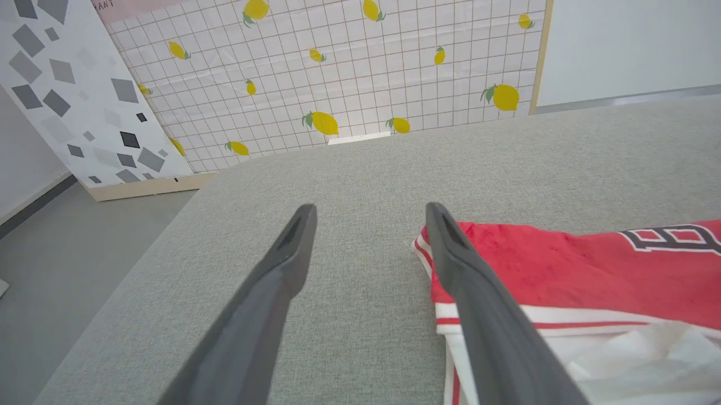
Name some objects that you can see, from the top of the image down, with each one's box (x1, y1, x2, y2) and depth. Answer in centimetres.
1. lemon print partition panel: [106, 0, 546, 173]; 85.5 cm
2. red and white jersey: [413, 220, 721, 404]; 16.8 cm

